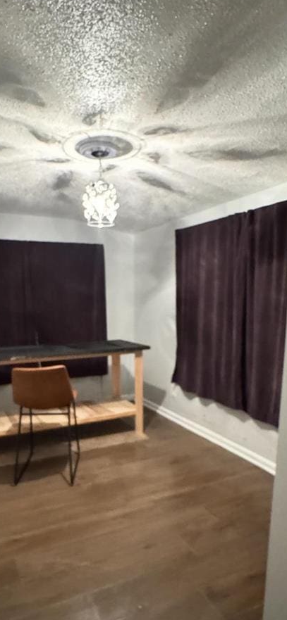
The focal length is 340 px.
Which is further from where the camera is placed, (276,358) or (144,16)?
(276,358)

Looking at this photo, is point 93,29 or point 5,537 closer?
point 93,29

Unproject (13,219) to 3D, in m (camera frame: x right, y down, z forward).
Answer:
(-1.32, -0.91, 3.47)

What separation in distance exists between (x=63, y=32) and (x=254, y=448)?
2.78m

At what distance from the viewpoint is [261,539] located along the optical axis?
1.82 m

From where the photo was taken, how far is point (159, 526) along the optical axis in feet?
6.24

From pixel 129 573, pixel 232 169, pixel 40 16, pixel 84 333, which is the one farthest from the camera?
pixel 84 333

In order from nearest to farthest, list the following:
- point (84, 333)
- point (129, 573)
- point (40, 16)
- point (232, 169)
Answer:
point (40, 16) → point (129, 573) → point (232, 169) → point (84, 333)

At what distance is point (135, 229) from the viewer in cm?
392

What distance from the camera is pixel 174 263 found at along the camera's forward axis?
3524 mm

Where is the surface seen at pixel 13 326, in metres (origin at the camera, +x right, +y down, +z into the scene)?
(-1.32, 0.18, 3.44)

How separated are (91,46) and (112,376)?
119 inches

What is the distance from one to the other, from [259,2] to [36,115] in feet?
3.04

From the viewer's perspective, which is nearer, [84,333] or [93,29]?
[93,29]

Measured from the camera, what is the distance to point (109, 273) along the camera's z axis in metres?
4.03

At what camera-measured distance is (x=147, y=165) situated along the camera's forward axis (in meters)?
2.11

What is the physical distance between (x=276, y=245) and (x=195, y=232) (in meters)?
0.88

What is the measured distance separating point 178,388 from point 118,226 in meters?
1.87

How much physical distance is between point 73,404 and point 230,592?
1546mm

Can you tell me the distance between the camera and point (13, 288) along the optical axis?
11.3 ft

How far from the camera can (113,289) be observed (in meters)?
4.07

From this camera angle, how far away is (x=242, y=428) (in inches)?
111

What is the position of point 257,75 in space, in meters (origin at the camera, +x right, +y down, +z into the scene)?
(0.40, -0.83, 1.28)
